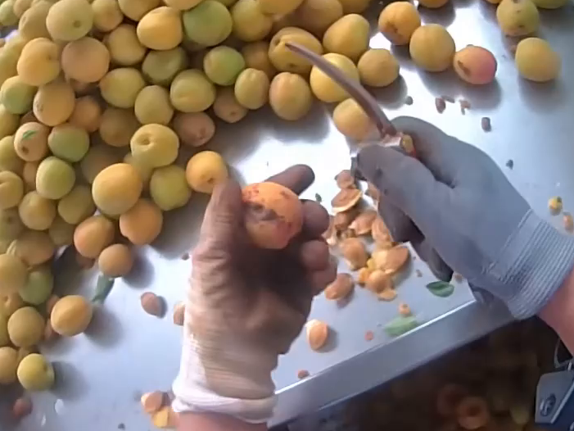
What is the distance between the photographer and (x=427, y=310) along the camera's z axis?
0.390 metres

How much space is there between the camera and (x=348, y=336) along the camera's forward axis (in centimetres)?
41.3

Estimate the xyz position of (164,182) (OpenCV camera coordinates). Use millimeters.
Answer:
(-118, -34, 480)

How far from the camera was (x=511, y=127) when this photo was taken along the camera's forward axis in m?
0.410

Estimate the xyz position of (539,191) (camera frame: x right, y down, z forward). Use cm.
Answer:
(21.0, -2.5, 38.2)

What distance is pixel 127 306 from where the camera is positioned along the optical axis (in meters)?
0.513

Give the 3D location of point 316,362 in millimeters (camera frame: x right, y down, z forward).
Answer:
(25, 123, 411)

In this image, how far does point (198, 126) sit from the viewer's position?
1.601 feet

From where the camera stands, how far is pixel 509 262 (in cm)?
22.4

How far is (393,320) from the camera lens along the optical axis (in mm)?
396

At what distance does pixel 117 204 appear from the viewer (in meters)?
0.470

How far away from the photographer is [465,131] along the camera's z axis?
42.1 cm
